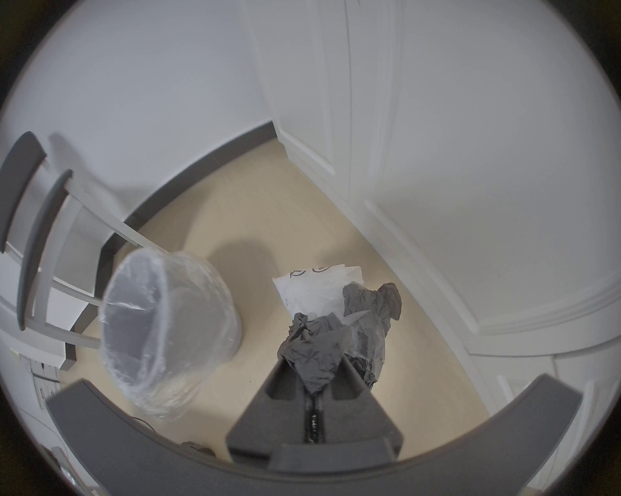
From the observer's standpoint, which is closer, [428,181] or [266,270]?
[428,181]

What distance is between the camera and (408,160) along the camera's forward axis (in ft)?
0.553

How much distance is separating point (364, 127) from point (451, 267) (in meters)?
0.229

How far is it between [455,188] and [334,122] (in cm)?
21.5

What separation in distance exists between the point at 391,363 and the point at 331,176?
17.37 inches

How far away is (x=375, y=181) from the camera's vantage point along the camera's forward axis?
0.248 m

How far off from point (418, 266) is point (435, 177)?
156mm

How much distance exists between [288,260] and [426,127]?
1.267 ft

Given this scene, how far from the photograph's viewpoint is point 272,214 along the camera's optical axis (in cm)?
51.1

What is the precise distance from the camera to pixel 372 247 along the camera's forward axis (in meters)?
0.418

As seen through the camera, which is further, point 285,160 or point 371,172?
point 285,160

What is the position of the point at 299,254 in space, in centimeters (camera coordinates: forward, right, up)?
(43.8, -2.9, -1.6)

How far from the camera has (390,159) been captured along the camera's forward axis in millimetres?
194

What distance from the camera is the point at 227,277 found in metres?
0.438

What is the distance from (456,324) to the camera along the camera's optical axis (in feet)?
0.708

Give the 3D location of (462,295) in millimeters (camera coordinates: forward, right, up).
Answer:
(190, 226, -70)

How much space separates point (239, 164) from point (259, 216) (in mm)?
352

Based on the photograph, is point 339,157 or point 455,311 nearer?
point 455,311

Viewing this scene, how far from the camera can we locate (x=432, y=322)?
12.30 inches

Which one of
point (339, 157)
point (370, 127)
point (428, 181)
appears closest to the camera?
point (428, 181)

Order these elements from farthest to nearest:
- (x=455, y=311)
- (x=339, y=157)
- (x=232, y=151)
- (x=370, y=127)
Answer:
(x=232, y=151), (x=339, y=157), (x=455, y=311), (x=370, y=127)

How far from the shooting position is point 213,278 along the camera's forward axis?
0.773ft

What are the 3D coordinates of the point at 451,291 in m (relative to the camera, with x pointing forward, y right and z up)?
(0.208, 0.218, -0.066)
